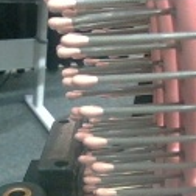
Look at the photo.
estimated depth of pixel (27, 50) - 1.7 m
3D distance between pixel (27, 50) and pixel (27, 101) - 0.3 m
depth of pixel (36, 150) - 1.5 m
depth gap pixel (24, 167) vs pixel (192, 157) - 1.3 m
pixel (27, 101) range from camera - 1.8 m
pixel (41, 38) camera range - 1.6 m
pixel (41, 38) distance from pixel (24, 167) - 0.6 m
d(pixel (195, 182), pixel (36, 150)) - 1.5 m
